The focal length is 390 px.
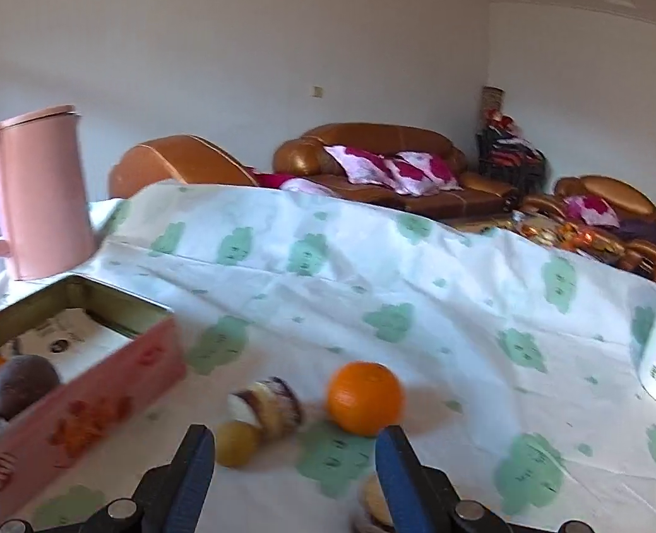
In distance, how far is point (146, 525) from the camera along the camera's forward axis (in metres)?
0.058

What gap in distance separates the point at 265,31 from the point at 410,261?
2718 mm

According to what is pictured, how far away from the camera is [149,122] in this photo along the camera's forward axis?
2186 millimetres

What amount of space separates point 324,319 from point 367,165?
2.346m

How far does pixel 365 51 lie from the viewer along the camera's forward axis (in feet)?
9.882

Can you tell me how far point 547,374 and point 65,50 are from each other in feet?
8.645

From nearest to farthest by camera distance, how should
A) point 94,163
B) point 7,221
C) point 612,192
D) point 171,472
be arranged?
point 171,472, point 7,221, point 94,163, point 612,192

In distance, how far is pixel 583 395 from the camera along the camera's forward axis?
255 millimetres

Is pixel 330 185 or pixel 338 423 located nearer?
pixel 338 423

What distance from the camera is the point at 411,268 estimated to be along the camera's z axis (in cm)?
41.0

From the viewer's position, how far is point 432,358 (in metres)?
0.290

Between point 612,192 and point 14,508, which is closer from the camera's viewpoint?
point 14,508

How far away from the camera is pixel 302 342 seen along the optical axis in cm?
29.7

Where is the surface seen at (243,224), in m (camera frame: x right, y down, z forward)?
(-0.104, -0.054, 0.474)

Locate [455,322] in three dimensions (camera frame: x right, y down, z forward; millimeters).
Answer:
(114, 47, 330)

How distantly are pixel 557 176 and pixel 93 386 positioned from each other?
459.5cm

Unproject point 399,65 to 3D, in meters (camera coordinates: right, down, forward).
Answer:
(0.694, -1.917, 3.275)

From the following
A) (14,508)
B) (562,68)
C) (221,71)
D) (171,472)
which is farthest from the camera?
(562,68)

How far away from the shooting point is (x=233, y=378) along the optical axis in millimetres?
252

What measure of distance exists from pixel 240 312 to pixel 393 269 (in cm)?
17.2

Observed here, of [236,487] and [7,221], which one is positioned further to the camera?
[7,221]

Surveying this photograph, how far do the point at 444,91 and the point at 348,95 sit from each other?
1.323 meters

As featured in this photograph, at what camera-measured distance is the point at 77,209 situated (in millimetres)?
427
